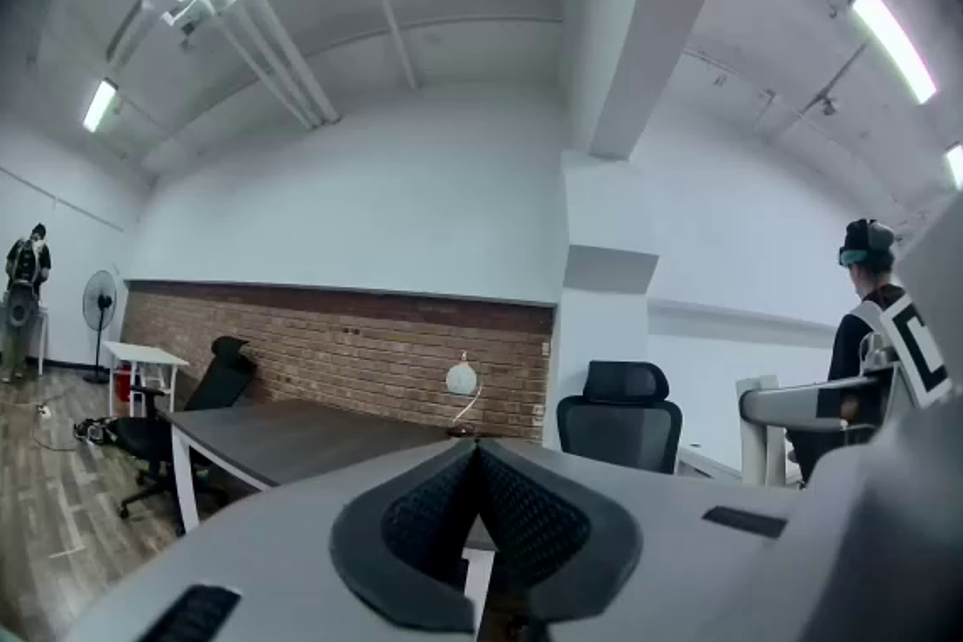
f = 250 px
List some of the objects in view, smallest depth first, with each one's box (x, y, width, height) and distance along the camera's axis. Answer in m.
1. black office chair: [558, 360, 125, 113], 0.864 m
2. white round lamp: [446, 353, 36, 85], 1.040 m

